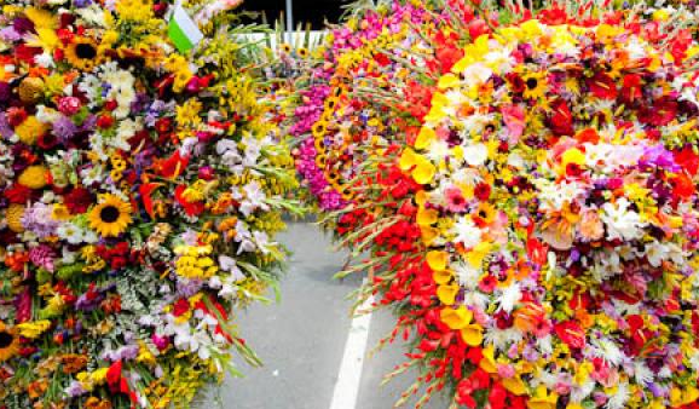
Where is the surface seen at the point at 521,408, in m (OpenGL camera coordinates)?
(0.68, -0.80, -2.25)

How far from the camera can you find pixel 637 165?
2274 millimetres

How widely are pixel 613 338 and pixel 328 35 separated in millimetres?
4119

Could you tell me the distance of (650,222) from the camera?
215cm

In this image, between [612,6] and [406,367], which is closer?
[406,367]

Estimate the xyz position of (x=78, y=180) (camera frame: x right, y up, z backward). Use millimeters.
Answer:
(-992, 87, -1990)

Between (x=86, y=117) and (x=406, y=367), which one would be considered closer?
(x=86, y=117)

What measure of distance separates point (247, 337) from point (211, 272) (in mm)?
2638

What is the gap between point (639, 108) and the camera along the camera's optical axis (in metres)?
2.58

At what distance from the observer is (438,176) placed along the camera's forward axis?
2392mm

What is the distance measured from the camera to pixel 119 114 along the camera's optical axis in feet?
6.58

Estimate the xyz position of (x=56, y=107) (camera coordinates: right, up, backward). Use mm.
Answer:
(-1064, 353, -1960)

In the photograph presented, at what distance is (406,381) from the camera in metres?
3.94

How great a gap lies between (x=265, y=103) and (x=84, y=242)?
37.0 inches

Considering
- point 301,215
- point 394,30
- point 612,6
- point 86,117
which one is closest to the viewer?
point 86,117

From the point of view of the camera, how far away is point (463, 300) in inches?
89.5

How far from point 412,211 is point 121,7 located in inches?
56.3

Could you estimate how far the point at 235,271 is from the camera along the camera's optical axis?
2.15 meters

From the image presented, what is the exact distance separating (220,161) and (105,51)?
59cm

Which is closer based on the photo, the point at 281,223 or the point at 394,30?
the point at 281,223

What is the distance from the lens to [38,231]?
1.93m

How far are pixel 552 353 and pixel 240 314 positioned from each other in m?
3.39

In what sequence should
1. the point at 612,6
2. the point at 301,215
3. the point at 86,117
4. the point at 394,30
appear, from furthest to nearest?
the point at 394,30 > the point at 612,6 > the point at 301,215 > the point at 86,117
